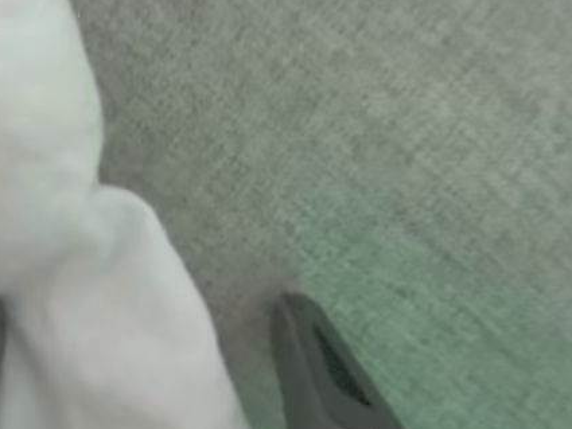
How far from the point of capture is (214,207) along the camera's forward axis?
0.309 feet

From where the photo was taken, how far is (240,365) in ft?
0.312

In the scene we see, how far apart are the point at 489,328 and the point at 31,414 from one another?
0.222 feet

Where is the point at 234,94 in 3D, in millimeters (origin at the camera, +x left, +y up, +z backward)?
(7, 17, -95)

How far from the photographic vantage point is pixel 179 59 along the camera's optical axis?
0.092m

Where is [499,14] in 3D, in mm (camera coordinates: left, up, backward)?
(-31, 30, -109)

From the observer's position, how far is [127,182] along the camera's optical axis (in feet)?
0.295

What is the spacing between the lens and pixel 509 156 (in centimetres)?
10.9

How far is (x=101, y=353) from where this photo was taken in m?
0.088

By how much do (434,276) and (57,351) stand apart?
0.055m

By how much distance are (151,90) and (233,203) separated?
20 millimetres

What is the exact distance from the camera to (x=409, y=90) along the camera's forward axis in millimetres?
104

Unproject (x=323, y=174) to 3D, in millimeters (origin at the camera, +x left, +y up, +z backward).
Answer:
(-5, 6, -99)

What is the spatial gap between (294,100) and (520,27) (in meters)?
0.037

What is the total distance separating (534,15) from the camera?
0.111 m

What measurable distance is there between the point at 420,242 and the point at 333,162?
1.7 cm

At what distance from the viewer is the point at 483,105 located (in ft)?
0.354
